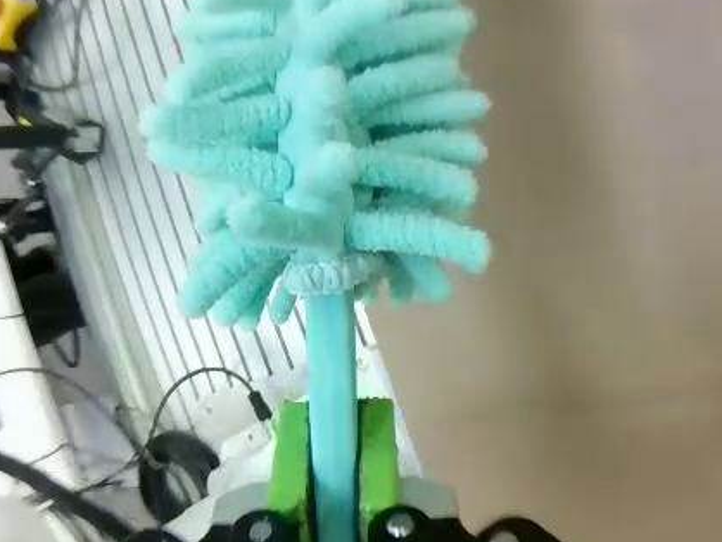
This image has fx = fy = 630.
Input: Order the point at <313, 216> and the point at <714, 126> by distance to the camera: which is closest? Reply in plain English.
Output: The point at <313, 216> is closer to the camera.
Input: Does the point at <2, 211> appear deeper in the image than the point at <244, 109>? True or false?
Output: True.
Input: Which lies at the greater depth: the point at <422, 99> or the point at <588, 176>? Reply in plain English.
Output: It would be the point at <588, 176>.
